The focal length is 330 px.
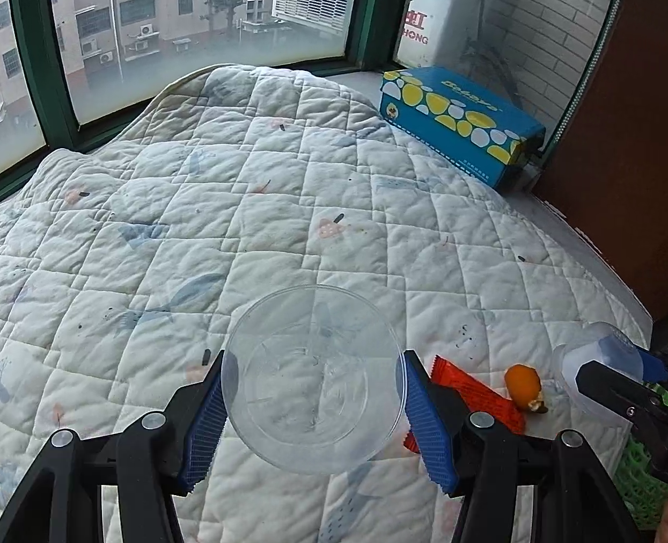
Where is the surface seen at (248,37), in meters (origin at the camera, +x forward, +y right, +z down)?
(0.464, -0.145, -0.416)

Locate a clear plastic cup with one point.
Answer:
[314,379]

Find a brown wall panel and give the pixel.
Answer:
(665,123)

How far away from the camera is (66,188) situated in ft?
0.924

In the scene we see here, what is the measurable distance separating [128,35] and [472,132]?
19.88 inches

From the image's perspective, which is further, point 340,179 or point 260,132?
point 260,132

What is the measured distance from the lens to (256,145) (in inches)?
15.12

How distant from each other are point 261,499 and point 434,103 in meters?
0.470

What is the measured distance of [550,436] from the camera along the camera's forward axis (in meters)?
0.214

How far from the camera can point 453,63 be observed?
78.9cm

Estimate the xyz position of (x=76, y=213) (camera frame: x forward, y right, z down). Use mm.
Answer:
(273, -277, -64)

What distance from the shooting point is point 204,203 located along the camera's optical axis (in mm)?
314

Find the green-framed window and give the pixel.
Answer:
[42,86]

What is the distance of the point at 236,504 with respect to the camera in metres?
0.166

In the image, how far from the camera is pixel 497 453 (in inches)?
2.49

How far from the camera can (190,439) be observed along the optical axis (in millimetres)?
69

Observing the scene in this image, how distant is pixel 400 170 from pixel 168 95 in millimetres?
339

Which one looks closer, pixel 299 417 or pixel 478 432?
pixel 478 432

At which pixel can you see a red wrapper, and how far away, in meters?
(477,395), 0.211 meters

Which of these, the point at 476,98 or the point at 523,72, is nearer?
the point at 476,98

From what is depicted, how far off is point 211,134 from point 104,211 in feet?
0.580

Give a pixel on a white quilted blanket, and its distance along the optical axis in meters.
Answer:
[208,231], 0.295 meters
